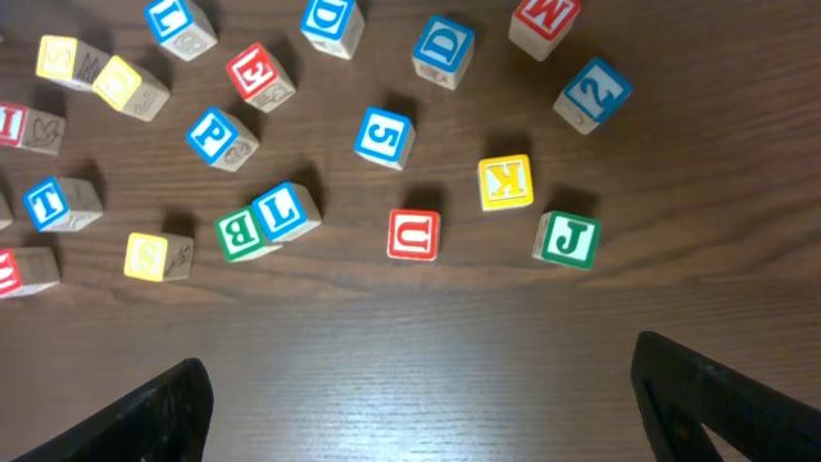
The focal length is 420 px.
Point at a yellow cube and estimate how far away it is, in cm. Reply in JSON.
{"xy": [506, 180], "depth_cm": 25.2}
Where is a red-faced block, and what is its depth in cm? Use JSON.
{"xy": [414, 229], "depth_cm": 26.0}
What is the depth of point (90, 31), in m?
0.33
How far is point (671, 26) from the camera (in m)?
0.27
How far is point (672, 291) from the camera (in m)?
0.27
